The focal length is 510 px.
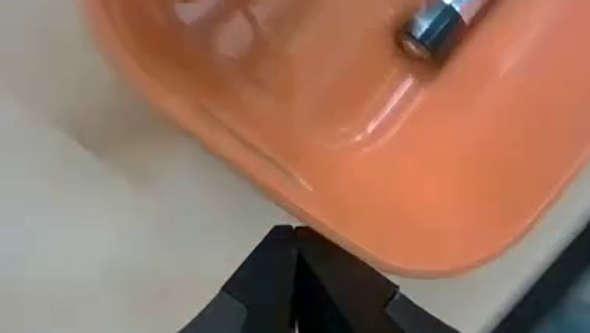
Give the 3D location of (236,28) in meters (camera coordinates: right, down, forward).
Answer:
(-0.017, -0.038, 0.140)

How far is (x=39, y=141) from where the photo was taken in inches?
5.22

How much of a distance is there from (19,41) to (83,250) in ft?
0.20

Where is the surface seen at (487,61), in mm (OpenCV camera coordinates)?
(59, -32, 160)

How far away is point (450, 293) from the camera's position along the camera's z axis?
0.20 m

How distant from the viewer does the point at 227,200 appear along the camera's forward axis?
0.16 metres

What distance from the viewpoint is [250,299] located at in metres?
0.07

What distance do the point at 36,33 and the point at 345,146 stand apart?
92 mm

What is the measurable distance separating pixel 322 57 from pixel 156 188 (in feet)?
0.21

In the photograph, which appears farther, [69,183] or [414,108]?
[414,108]

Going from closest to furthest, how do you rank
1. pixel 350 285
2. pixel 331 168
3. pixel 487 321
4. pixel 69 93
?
pixel 350 285 → pixel 69 93 → pixel 331 168 → pixel 487 321

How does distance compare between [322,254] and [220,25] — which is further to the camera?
[220,25]

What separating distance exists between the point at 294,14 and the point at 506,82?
6.6cm

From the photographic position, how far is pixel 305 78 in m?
0.15

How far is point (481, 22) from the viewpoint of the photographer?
6.36 inches

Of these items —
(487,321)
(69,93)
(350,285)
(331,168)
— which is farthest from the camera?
(487,321)

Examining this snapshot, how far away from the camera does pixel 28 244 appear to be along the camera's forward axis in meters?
0.14

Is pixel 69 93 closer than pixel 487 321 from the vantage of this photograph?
Yes

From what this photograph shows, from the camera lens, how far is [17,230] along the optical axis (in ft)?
0.45

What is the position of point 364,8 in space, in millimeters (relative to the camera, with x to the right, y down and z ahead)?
(20, -46, 151)

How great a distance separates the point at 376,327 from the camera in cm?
6.5

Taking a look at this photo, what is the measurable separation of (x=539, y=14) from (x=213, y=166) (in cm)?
10.8

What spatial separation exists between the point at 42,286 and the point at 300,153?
0.09 meters
